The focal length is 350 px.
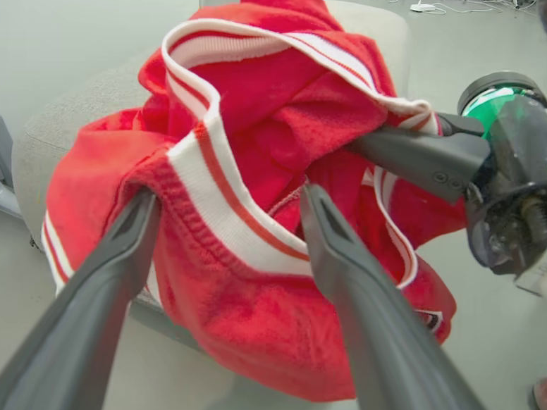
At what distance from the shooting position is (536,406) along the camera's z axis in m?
0.592

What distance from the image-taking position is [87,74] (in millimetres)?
839

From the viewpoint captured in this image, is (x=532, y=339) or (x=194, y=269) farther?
(x=532, y=339)

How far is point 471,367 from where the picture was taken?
62.7 cm

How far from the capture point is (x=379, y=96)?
12.5 cm

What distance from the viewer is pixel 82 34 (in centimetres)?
78.0

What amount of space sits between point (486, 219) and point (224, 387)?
1.695 ft

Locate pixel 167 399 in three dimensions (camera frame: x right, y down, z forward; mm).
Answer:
(-159, 293, 522)

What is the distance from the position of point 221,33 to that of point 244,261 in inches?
2.87

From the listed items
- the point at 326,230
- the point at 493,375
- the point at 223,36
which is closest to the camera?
the point at 326,230

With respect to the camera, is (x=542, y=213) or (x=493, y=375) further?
(x=493, y=375)

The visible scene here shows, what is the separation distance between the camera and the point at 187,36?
10.4cm

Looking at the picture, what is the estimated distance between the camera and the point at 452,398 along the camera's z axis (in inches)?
2.14

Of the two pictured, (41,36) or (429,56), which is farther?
(429,56)

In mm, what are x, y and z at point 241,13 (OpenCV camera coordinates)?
(-11, -69, 119)

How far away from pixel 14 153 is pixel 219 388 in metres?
0.470

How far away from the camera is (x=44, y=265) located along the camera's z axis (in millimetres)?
644

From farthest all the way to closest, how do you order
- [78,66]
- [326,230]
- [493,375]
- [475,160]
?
1. [78,66]
2. [493,375]
3. [475,160]
4. [326,230]

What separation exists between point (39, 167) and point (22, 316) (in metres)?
0.317

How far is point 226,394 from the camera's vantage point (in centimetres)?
54.1

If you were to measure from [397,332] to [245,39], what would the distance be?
0.305ft

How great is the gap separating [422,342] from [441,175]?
0.299 feet

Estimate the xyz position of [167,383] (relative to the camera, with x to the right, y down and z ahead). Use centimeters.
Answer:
(-16.4, 27.8, 53.7)
